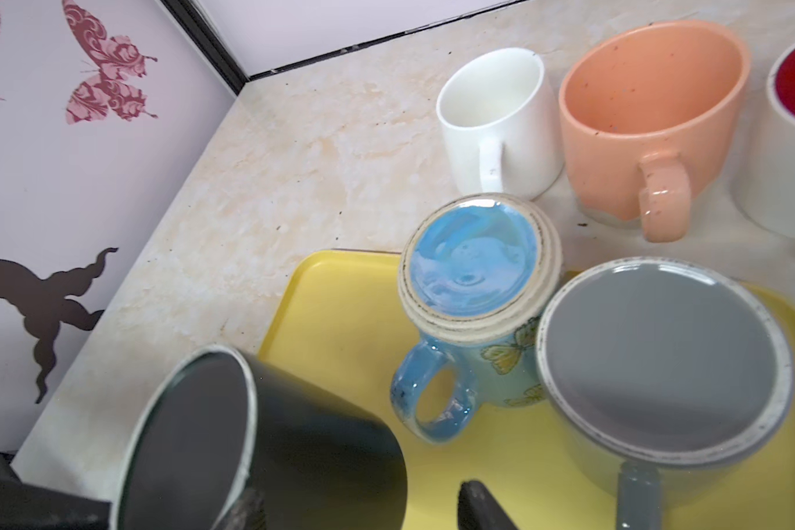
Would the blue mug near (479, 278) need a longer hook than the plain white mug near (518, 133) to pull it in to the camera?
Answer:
no
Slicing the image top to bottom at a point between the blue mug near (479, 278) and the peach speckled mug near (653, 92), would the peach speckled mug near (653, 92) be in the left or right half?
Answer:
right
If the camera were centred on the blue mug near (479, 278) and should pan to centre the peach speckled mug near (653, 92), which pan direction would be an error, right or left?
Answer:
left
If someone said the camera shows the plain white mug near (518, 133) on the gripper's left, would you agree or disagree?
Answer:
disagree
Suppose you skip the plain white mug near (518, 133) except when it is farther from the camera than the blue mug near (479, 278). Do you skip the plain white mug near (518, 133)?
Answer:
no
